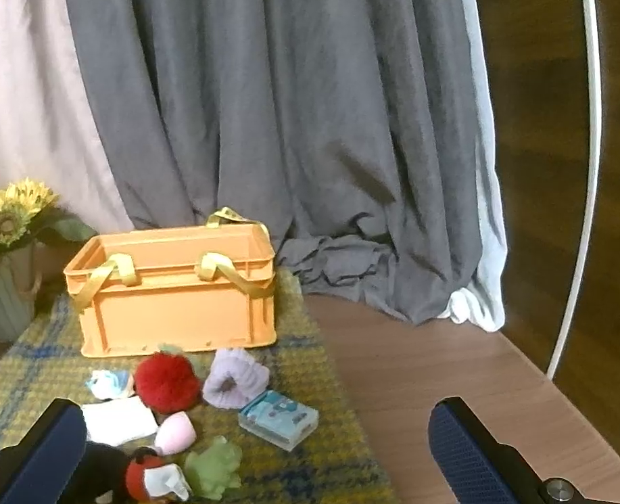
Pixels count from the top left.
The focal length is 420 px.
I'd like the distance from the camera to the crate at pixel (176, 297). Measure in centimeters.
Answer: 54.1
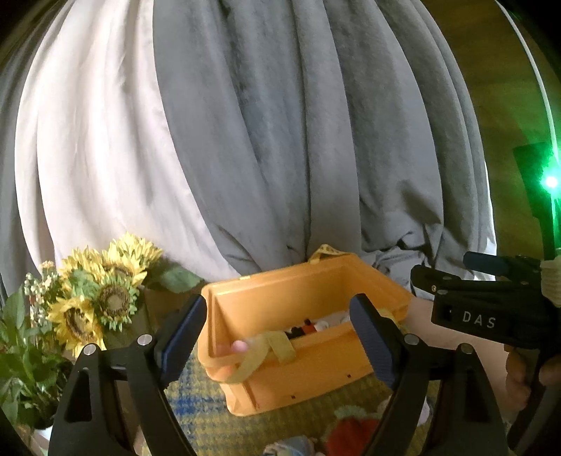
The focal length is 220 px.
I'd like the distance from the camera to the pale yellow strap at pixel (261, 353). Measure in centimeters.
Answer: 20.3
